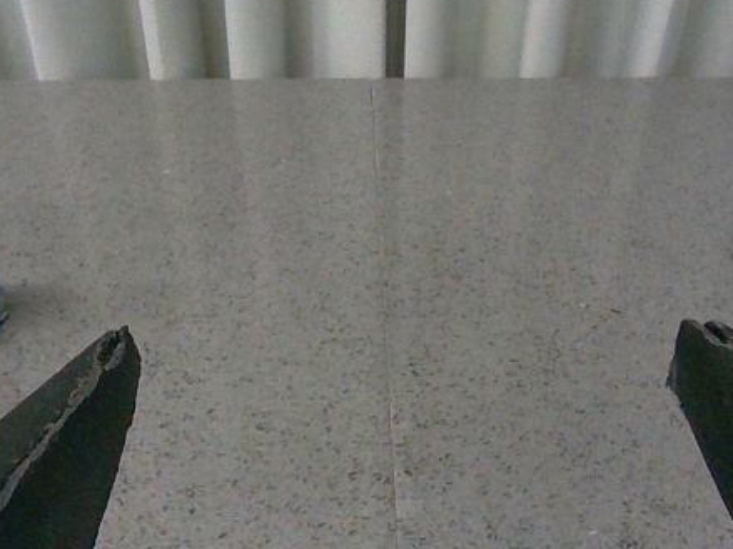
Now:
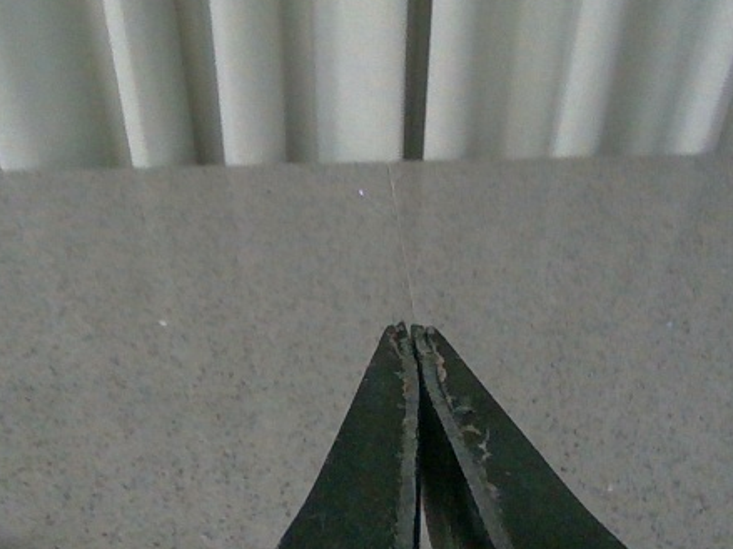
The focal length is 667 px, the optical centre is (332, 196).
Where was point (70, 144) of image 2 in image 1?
[97, 61]
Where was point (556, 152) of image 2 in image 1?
[523, 74]
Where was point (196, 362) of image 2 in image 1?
[191, 194]
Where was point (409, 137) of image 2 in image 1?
[393, 61]
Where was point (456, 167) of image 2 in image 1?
[431, 83]
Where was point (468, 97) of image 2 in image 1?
[442, 20]
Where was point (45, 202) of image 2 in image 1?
[74, 100]
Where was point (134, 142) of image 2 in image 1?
[152, 62]
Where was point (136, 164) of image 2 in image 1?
[153, 77]
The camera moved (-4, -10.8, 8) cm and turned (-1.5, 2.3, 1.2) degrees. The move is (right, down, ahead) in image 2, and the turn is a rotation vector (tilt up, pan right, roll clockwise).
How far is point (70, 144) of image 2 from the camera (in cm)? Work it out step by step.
Match in image 1: (97, 61)
Lens distortion: small
With the camera's turn undone = (97, 61) rotated by (1.5, -2.3, -1.2) degrees = (62, 46)
Parallax in y = 46 - 144 = -98 px
Pixels from centre = 46 - 196 = -150 px
Depth = (focal length × move down - pixels from centre × move ahead) / parallax = (667 × (-10.8) - (-150) × 8) / (-98) = (-7203.6 - (-1200)) / (-98) = -6003.6 / (-98) = 61.3 cm
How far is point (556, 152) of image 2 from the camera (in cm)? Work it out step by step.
Match in image 1: (523, 74)
Lens distortion: small
With the camera's turn undone = (523, 74) rotated by (1.5, -2.3, -1.2) degrees = (493, 54)
Parallax in y = 54 - 152 = -98 px
Pixels from centre = 54 - 196 = -142 px
Depth = (focal length × move down - pixels from centre × move ahead) / parallax = (667 × (-10.8) - (-142) × 8) / (-98) = (-7203.6 - (-1136)) / (-98) = -6067.6 / (-98) = 61.9 cm
